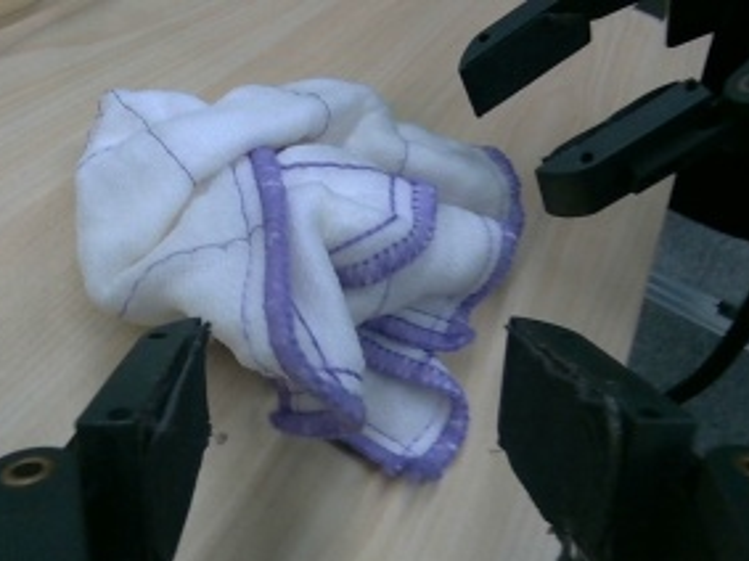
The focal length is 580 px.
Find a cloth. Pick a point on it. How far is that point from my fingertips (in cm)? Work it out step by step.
Where the fingertips would meet: pixel (358, 355), depth ≈ 11.4 cm
Cloth: pixel (287, 218), depth ≈ 12.4 cm
Ahead = object depth - fingertip depth = 12.4 - 11.4 = 1.0 cm
Right of the fingertips ≈ -1.4 cm
Down from the fingertips ≈ -2.9 cm
Distance = √(ahead² + right² + down²) = √(1.0² + (-1.4)² + (-2.9)²) = 3.4 cm
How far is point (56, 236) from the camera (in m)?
0.179
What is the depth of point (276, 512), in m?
0.143
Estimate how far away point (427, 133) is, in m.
0.184
